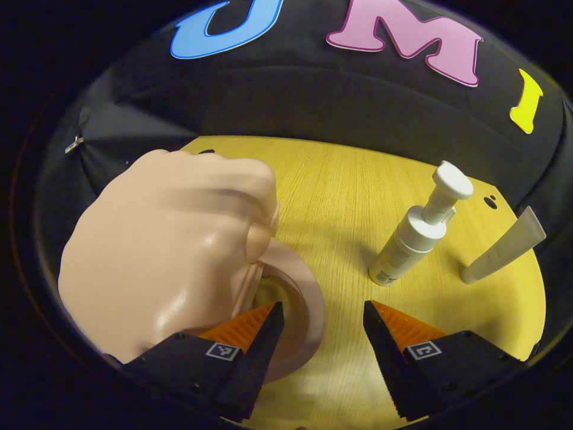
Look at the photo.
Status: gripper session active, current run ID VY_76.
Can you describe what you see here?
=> A gripper with orange-lined jaws reaches over a yellowish wooden table holding a large skin-coloured moulded form and some white containers, with colourful letters on a dark cloth behind.
How far from the camera would you say the point at column 311, row 100 is? Measure in millimetres. Roughly is fine.
=> Roughly 380 mm.
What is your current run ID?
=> Your current run ID is VY_76.
quick check: the point at column 327, row 361 or the pump bottle at column 418, row 230 closer to cam?
=> The pump bottle at column 418, row 230.
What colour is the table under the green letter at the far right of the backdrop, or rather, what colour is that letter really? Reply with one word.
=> Yellow
Please compare the point at column 189, row 138 and the point at column 380, row 216 and say which is nearer to the camera.
=> The point at column 380, row 216.
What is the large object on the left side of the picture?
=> A shiny, skin-coloured moulded form
